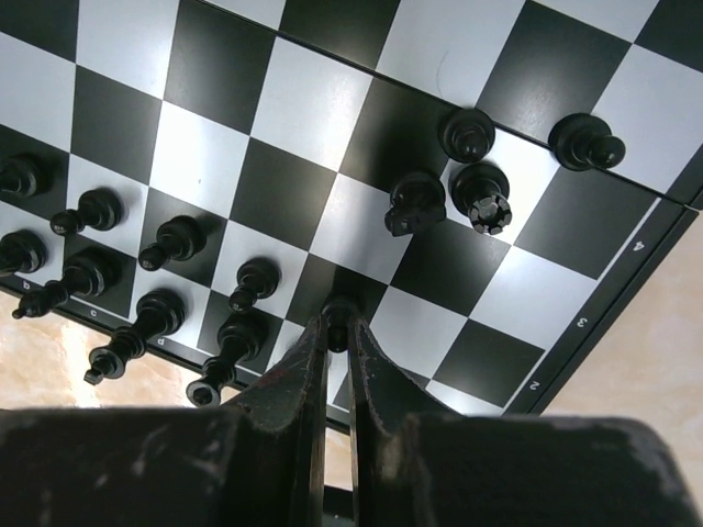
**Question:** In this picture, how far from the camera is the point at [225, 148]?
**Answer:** The camera is 0.145 m from the point at [225, 148].

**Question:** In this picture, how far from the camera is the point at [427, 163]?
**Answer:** The camera is 0.137 m from the point at [427, 163].

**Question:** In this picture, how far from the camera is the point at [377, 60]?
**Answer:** The camera is 0.127 m from the point at [377, 60].

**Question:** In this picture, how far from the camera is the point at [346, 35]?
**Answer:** The camera is 0.125 m from the point at [346, 35].

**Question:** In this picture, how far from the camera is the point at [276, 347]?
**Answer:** The camera is 0.177 m from the point at [276, 347].

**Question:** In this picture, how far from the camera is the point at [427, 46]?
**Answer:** The camera is 0.123 m from the point at [427, 46].

